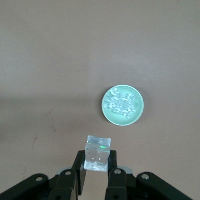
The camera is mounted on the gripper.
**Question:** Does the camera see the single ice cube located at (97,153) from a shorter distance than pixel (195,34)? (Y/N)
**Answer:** Y

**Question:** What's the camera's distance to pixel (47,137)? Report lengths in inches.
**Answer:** Close to 23.7 inches.

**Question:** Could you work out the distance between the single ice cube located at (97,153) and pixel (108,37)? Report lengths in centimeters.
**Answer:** Roughly 48.4 centimeters in a straight line.

